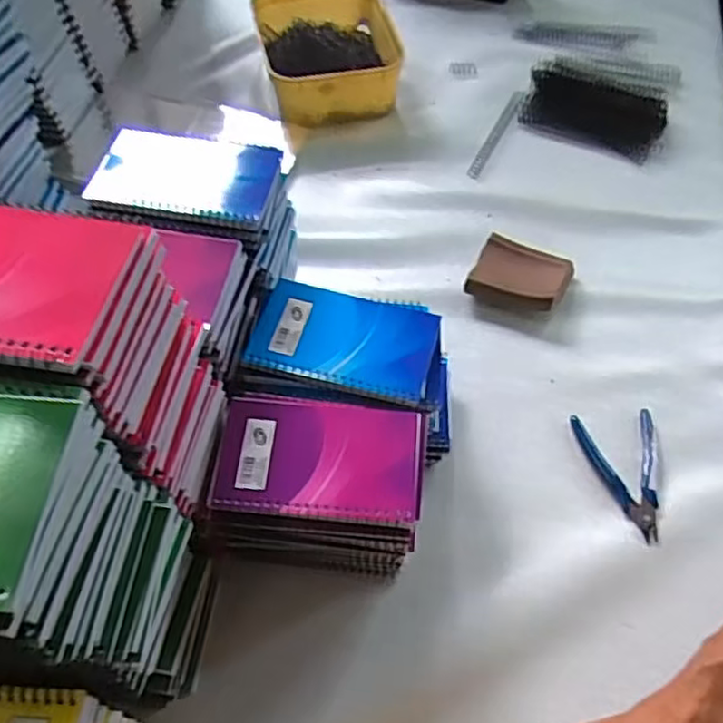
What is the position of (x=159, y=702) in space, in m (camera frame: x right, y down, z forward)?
(-0.138, 0.234, 0.446)

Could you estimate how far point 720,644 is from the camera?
0.308 m

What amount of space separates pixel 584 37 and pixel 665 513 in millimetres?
702

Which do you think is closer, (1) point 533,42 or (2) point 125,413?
(2) point 125,413

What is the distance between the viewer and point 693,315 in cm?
65.4

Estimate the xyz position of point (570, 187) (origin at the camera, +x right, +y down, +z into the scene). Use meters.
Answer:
(0.235, -0.193, 0.749)

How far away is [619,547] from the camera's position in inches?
20.14

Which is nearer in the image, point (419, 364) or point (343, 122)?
point (419, 364)

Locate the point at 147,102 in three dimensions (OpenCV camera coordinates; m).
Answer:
(-0.266, -0.321, 0.848)

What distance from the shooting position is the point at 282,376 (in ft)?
1.568

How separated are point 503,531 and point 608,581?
8.6cm

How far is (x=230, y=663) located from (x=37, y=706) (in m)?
0.163

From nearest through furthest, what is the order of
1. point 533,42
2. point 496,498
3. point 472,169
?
point 496,498 → point 472,169 → point 533,42

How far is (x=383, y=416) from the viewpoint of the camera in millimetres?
457

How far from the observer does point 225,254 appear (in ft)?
1.531

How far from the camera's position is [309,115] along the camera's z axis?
2.653ft

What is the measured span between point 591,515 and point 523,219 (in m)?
0.340

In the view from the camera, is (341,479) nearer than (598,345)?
Yes

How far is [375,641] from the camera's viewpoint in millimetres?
475

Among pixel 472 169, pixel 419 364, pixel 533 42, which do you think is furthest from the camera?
pixel 533 42

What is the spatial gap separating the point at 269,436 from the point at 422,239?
34.0 centimetres

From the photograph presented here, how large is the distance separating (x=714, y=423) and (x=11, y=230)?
0.558 meters

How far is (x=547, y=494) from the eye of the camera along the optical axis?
0.540 metres
